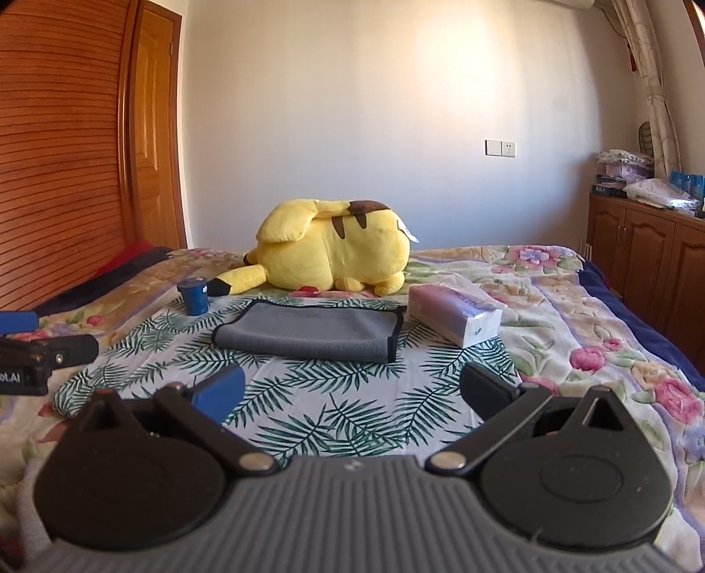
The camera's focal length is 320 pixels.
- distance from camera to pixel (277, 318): 0.56 m
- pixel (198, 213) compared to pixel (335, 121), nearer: Pixel (335, 121)
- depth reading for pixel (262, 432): 0.31 m
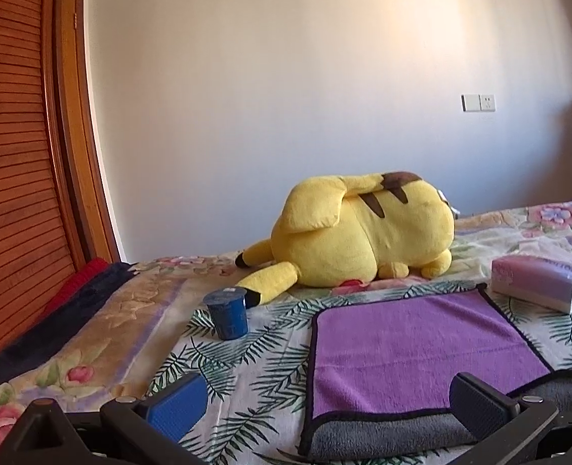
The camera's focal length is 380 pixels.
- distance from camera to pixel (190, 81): 1.64 m
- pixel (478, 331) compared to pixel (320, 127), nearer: Pixel (478, 331)
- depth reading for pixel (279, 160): 1.69 m
